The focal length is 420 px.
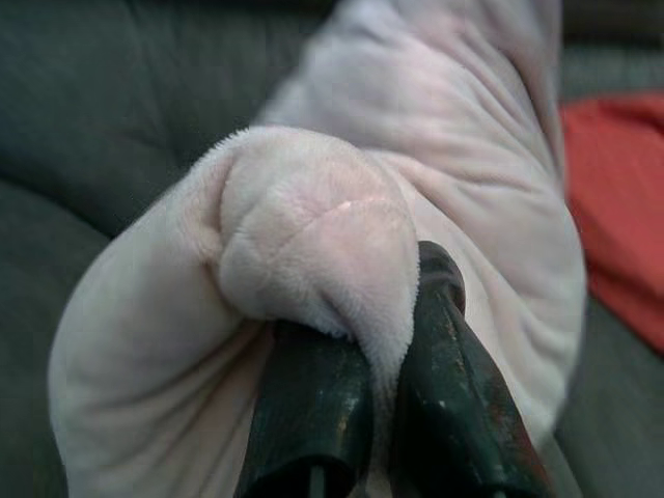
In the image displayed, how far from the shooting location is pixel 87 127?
476 millimetres

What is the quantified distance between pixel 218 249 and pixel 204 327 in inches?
0.72

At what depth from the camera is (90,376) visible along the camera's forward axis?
0.297 feet

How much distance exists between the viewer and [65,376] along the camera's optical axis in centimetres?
9.6

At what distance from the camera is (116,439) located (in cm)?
9.3

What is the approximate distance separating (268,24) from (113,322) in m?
0.545

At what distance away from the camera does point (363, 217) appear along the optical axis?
62mm

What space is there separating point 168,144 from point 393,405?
53.2 centimetres

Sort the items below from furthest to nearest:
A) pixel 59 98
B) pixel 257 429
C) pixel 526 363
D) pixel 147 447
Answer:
pixel 59 98 → pixel 526 363 → pixel 147 447 → pixel 257 429

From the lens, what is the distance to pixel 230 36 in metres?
0.523

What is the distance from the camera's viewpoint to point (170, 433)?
0.309ft

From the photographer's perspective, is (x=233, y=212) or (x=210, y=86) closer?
(x=233, y=212)

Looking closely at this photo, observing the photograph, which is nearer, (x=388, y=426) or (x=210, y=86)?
(x=388, y=426)

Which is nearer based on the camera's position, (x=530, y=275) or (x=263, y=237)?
(x=263, y=237)

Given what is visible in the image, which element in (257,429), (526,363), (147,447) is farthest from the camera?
(526,363)

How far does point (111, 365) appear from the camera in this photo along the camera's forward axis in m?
0.088

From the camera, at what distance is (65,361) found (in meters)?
0.096

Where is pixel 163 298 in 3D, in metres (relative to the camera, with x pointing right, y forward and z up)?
(-0.032, 0.076, -0.010)

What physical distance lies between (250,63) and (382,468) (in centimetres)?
55.6

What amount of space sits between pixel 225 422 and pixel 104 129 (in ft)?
1.610

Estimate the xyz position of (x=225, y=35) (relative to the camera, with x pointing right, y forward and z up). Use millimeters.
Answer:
(-137, 520, 258)

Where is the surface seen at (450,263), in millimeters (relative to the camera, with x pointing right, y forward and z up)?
(22, 82, -4)
